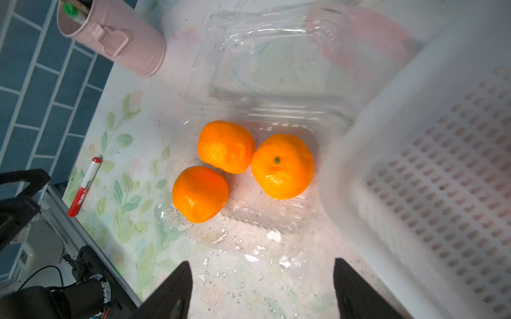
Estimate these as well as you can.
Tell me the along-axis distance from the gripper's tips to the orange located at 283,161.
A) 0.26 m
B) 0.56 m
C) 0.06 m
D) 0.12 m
D) 0.12 m
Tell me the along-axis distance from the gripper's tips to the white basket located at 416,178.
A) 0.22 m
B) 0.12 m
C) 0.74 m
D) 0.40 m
B) 0.12 m
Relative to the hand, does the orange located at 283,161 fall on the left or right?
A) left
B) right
B) right
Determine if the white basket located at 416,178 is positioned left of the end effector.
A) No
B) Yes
A) No
